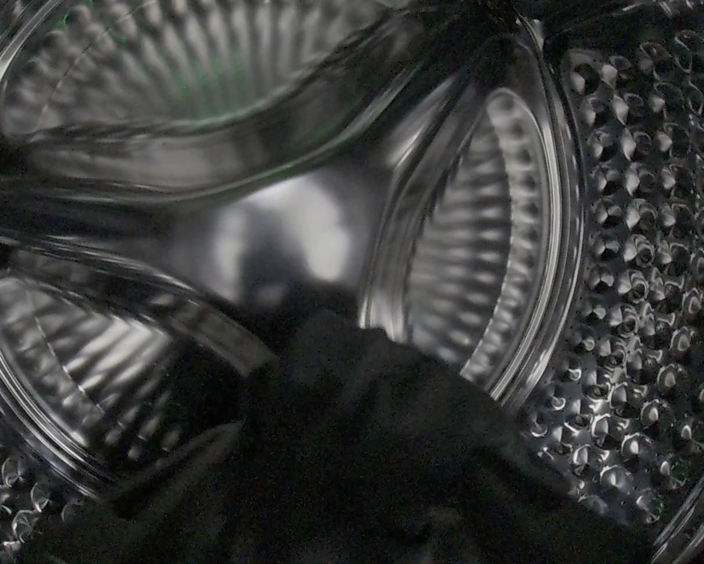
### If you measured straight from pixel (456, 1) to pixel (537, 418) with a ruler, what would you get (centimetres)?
Approximately 33 centimetres

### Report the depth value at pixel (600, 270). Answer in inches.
Approximately 8 inches

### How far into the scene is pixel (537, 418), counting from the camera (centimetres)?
Approximately 22 centimetres

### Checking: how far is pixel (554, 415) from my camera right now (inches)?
Approximately 8 inches

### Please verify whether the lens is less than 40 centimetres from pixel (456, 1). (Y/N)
Y

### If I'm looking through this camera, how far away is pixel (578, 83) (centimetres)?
Approximately 18 centimetres

